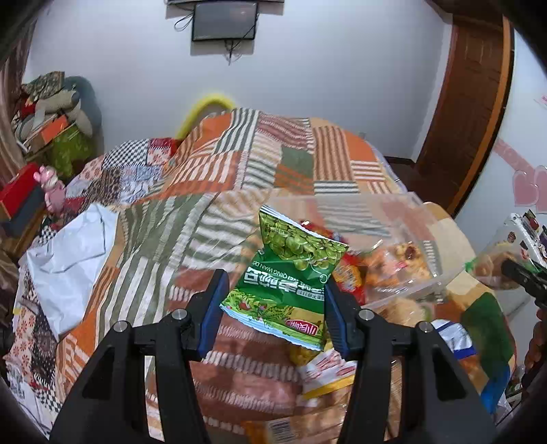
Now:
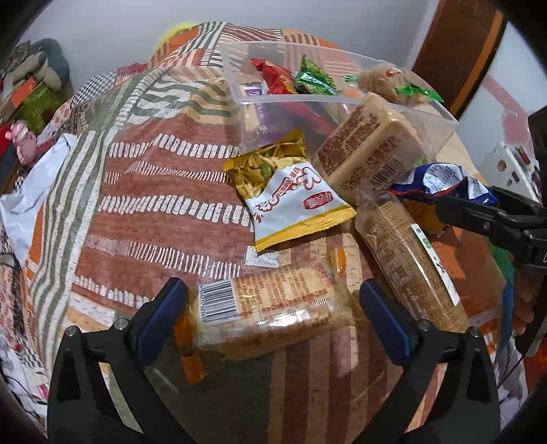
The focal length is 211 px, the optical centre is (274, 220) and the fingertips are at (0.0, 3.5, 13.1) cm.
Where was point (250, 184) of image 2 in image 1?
[301, 355]
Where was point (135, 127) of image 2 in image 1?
[191, 273]
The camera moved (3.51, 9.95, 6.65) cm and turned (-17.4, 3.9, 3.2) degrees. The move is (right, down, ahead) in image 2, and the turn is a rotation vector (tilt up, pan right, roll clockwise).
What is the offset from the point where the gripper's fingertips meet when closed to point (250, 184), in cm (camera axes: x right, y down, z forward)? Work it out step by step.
In image 1: (301, 355)
Lens distortion: too large to triangulate
Depth by eye ≈ 14.2 cm
Right of the camera = (x − centre x) × depth ÷ focal length = (250 − 274) × 14.2 ÷ 211 = -1.6 cm
Down from the camera = (y − centre y) × depth ÷ focal length = (184 − 220) × 14.2 ÷ 211 = -2.4 cm
From the fingertips = (right, down, depth) − fingertips = (-1.6, -2.4, 14.2) − (0.0, 3.5, 13.1) = (-1.6, -5.9, 1.1) cm
Between the fingers? no
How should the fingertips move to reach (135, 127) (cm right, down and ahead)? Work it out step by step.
In image 1: (191, 273)
Lens distortion: too large to triangulate
Depth by eye ≈ 17.6 cm
Right of the camera ≈ -15.2 cm
Down from the camera ≈ -10.2 cm
From the fingertips = (right, down, depth) − fingertips = (-15.2, -10.2, 17.6) − (0.0, 3.5, 13.1) = (-15.2, -13.7, 4.5) cm
Between the fingers? no
